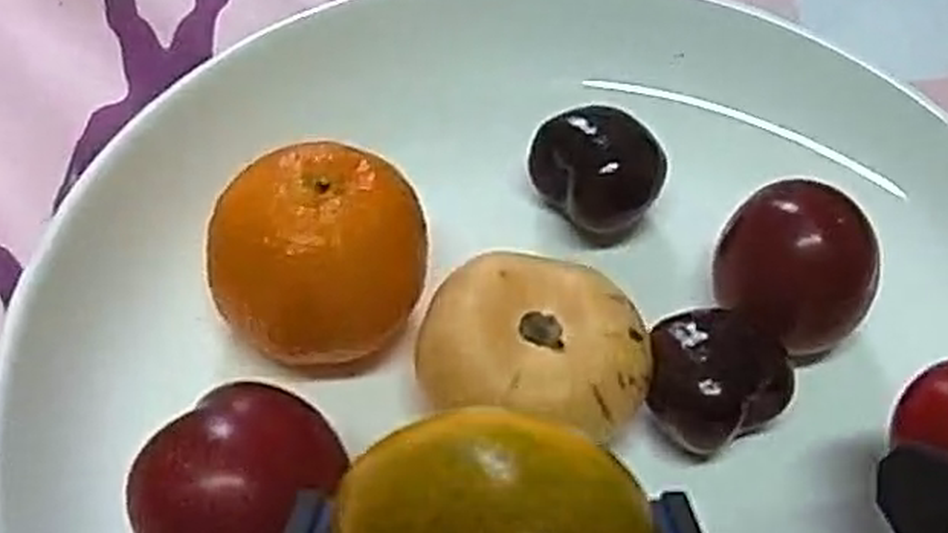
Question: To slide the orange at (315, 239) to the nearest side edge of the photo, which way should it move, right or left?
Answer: Left.

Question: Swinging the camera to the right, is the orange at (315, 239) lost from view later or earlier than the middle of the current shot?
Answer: Earlier.

